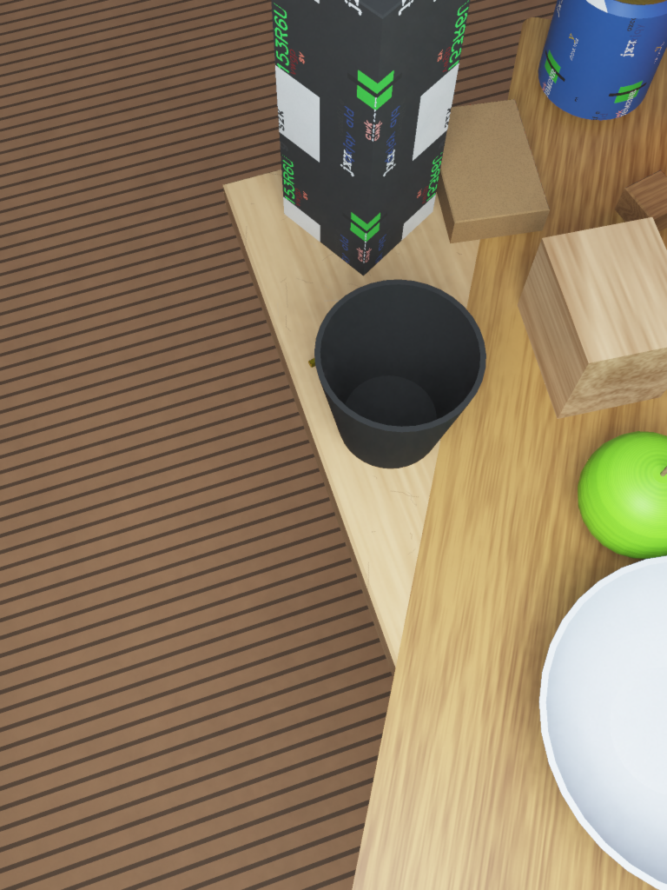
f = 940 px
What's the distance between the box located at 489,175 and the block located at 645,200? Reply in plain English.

A straight line from the box located at 489,175 to the block located at 645,200 would be 98 millimetres long.

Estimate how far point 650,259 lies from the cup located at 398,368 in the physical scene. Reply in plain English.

A straight line from the cup located at 398,368 to point 650,259 would be 151 millimetres long.

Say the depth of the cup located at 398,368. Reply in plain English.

The cup located at 398,368 appears at a camera distance of 550 millimetres.

